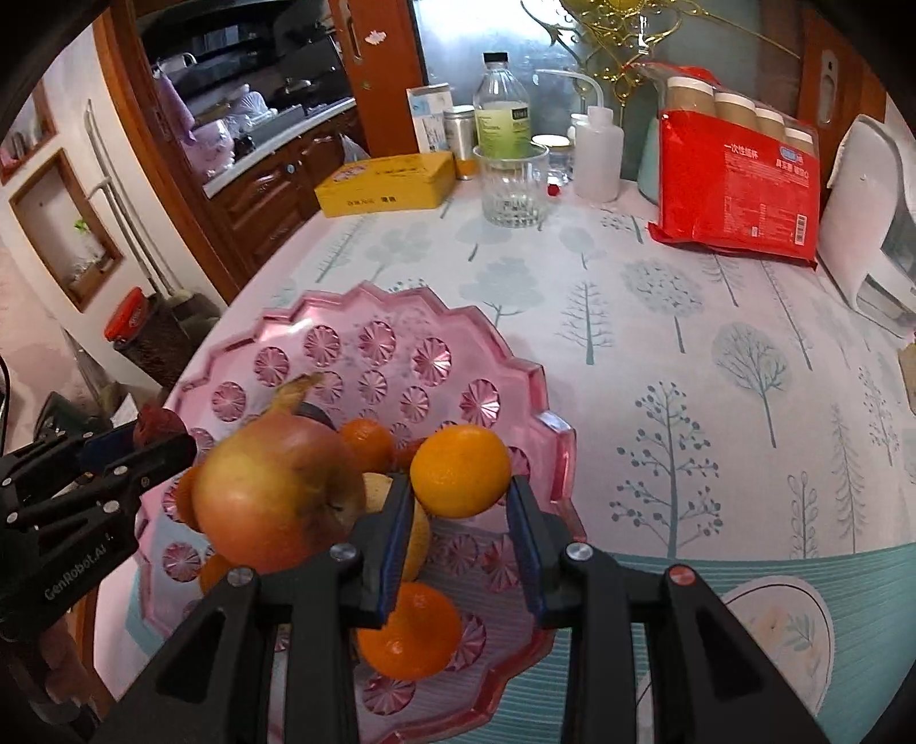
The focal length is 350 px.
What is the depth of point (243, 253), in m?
1.008
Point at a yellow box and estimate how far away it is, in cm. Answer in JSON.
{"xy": [383, 183], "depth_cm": 38.2}
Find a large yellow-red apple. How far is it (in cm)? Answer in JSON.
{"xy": [275, 491], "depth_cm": 9.3}
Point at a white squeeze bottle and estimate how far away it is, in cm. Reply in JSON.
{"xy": [599, 149], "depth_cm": 32.1}
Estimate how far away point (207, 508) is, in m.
0.090
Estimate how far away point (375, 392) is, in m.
0.230
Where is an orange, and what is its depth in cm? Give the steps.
Pixel: (461, 469)
Endpoints: (412, 485), (509, 456)
Size in the image = √((509 - 412)² + (485 - 456)²) = 101 px
Real size ≈ 3.3 cm
Depth = focal length · real size / size in the image = 350 · 3.3 / 101 = 11.4 cm
